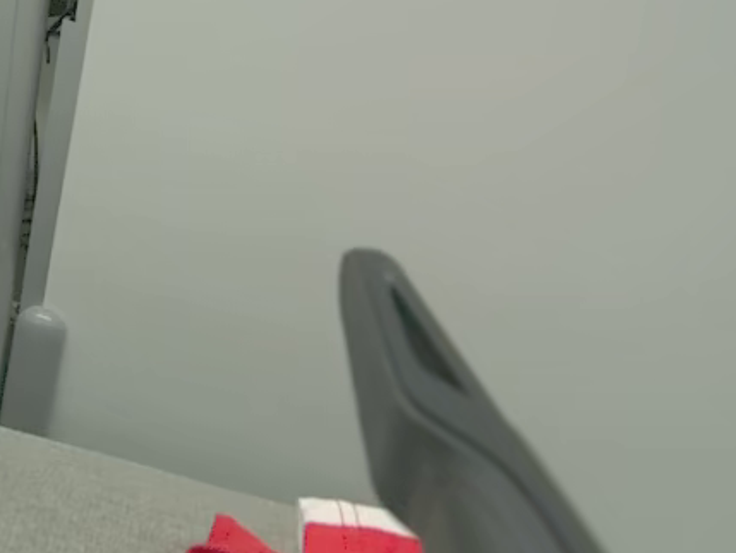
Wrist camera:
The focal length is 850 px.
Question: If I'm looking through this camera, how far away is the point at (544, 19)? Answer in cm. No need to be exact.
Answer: Approx. 52 centimeters

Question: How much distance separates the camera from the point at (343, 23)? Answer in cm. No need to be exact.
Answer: Approx. 51 centimeters

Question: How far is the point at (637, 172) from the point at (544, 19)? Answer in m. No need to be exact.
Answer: Approx. 0.12 meters

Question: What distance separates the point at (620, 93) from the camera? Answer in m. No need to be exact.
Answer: Approx. 0.54 meters

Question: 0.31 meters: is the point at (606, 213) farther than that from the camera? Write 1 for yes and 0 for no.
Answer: 1

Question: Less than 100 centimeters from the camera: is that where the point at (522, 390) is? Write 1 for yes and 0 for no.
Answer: 1

